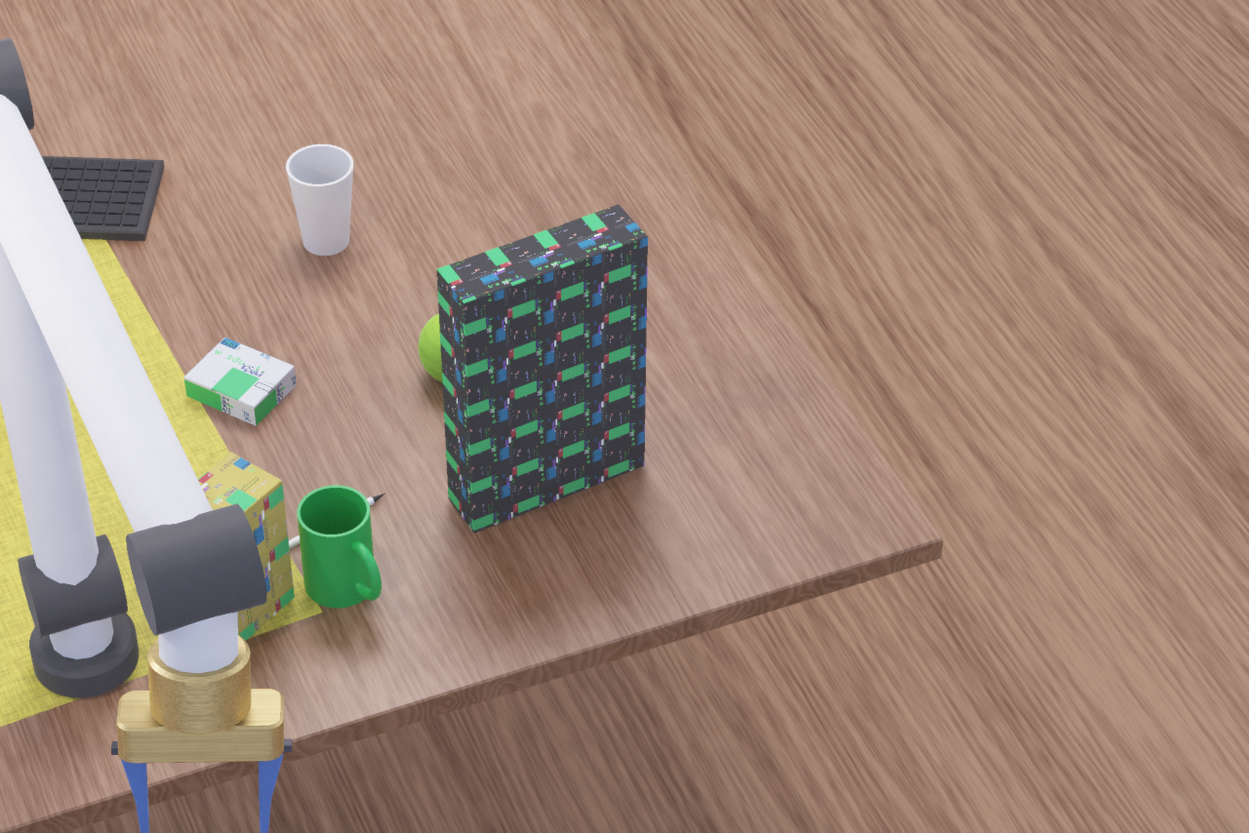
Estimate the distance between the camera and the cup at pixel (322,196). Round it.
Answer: Roughly 3.1 m
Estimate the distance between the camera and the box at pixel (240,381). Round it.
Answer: Roughly 2.9 m
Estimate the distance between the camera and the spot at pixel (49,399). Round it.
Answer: Roughly 2.5 m
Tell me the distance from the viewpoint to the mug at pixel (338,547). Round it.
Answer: Roughly 2.7 m
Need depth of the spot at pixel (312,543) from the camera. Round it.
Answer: Roughly 2.7 m
